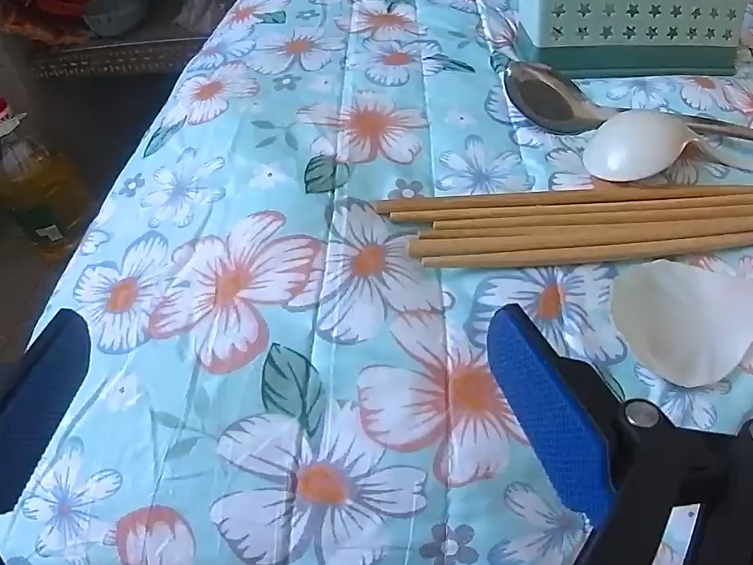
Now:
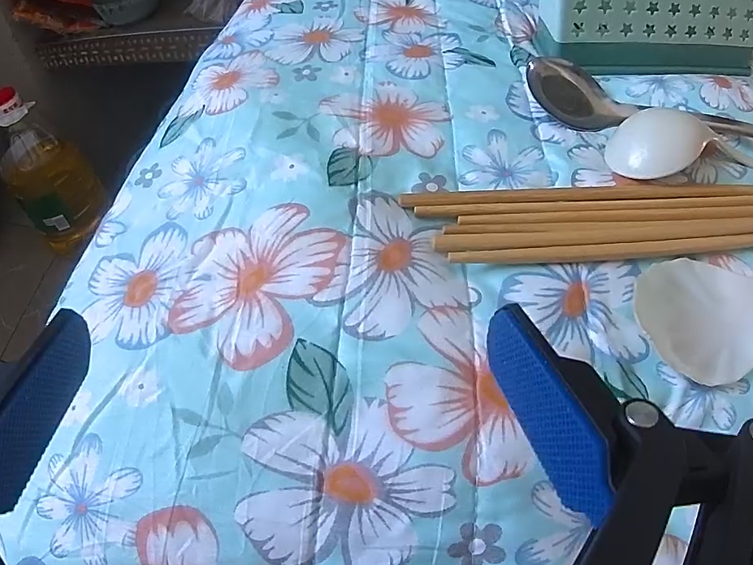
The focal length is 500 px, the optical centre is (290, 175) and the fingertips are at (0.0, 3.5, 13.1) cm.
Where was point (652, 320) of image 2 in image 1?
[628, 321]
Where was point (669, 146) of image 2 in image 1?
[649, 148]
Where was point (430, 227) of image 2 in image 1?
[405, 232]
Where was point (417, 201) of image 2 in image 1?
[393, 207]
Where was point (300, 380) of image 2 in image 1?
[274, 384]
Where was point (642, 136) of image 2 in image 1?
[622, 139]
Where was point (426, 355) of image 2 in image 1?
[397, 358]
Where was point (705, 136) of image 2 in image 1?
[685, 137]
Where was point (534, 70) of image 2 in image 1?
[512, 75]
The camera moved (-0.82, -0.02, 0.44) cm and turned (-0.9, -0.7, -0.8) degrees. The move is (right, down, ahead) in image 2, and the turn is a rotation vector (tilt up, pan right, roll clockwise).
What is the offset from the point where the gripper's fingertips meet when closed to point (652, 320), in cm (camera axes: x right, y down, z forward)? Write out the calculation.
In image 1: (628, 321)
Lens distortion: too large to triangulate
Depth by eye ≈ 15.6 cm
Right of the camera ≈ 14.5 cm
Down from the camera ≈ 5.8 cm
Offset = (right, down, depth) − fingertips = (14.5, 5.8, 15.6) − (0.0, 3.5, 13.1) = (14.5, 2.3, 2.5) cm
Between the fingers? no
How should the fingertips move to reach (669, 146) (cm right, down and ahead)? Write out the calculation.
In image 1: (649, 148)
Lens distortion: too large to triangulate
Depth by eye ≈ 19.7 cm
Right of the camera ≈ 19.0 cm
Down from the camera ≈ -1.5 cm
Offset = (right, down, depth) − fingertips = (19.0, -1.5, 19.7) − (0.0, 3.5, 13.1) = (19.0, -5.0, 6.6) cm
Between the fingers? no
